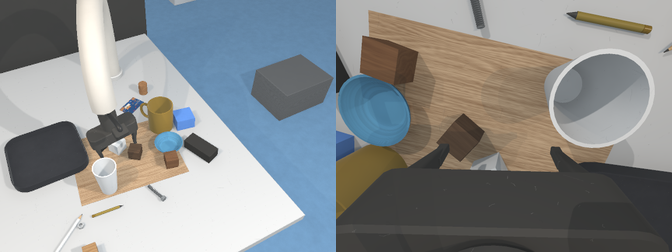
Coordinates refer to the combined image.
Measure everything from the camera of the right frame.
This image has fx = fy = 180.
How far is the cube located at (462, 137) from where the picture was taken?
about 0.214 metres
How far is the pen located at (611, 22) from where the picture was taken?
about 0.190 metres
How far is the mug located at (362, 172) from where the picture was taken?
about 0.218 metres
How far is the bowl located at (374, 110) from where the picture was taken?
about 0.250 metres
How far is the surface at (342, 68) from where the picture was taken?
about 0.233 metres
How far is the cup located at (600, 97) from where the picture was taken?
about 0.177 metres
